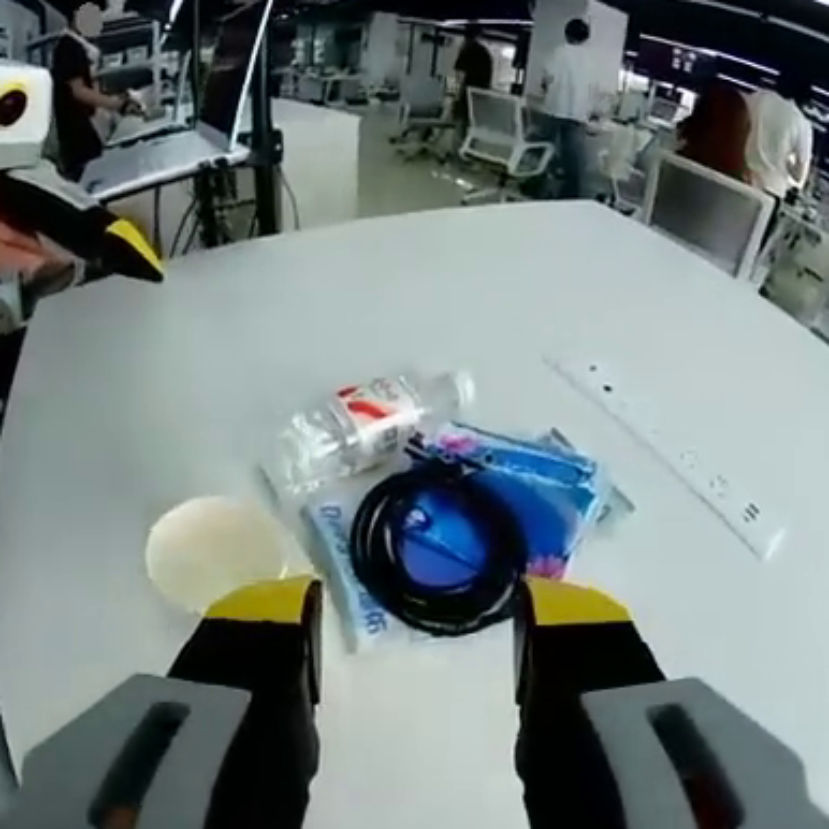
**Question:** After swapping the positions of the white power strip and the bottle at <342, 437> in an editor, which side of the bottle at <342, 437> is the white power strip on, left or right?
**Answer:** left

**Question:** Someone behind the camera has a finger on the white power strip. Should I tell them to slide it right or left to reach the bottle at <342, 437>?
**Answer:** left

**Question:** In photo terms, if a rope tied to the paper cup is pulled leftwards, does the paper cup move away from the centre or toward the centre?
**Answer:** away from the centre

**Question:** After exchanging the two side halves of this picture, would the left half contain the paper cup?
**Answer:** no

